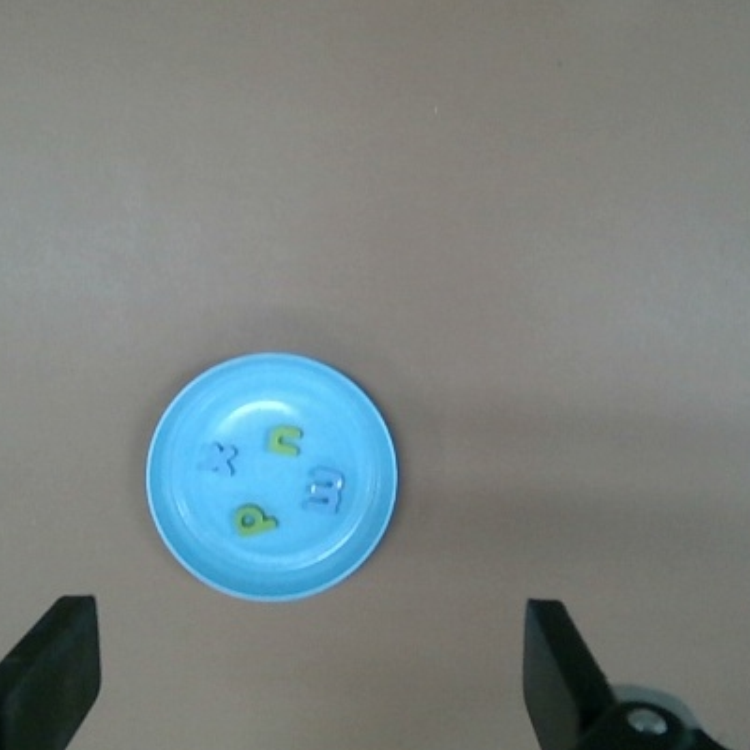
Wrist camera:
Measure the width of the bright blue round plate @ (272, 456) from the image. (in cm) 20 centimetres.
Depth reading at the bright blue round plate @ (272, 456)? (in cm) 60 centimetres.
